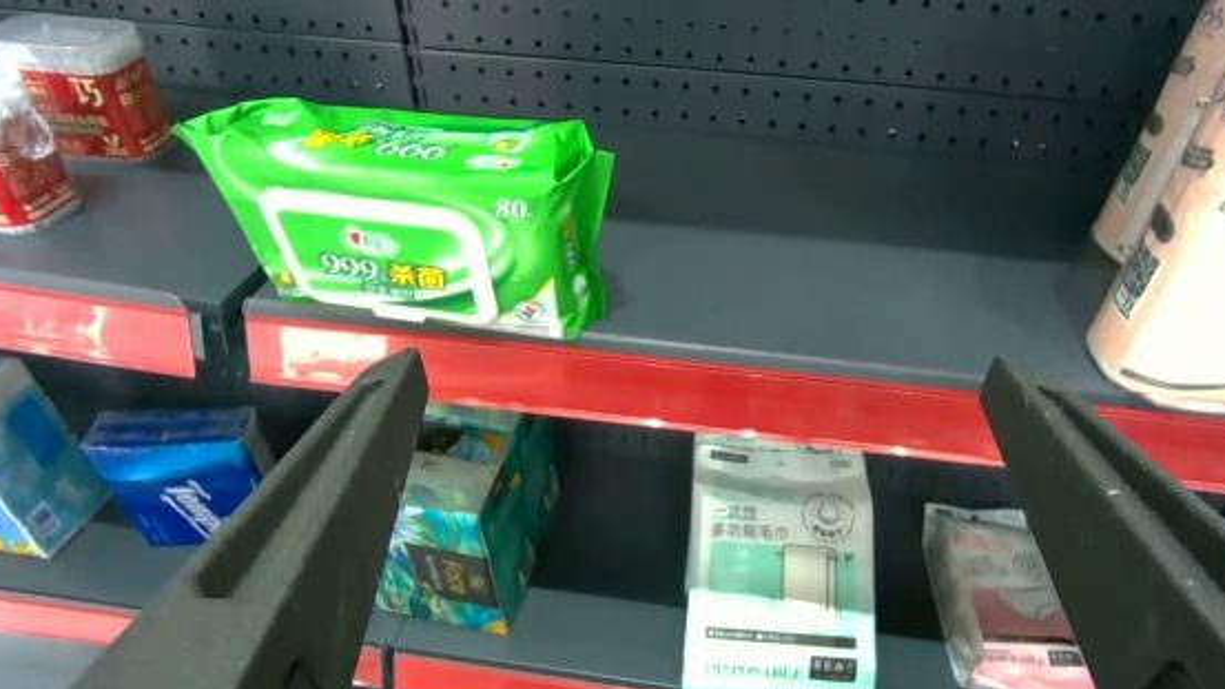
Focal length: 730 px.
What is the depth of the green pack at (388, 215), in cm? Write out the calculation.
True span ≈ 17.2 cm
Opposite edges: (230, 203), (596, 231)
Span in pixels = √((596 − 230)² + (231 − 203)²) = 367 px
Depth = focal length × true span / span in pixels = 730 × 17.2 / 367 = 34.2 cm
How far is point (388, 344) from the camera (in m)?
0.381
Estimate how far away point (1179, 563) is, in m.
0.086
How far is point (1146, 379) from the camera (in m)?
0.370
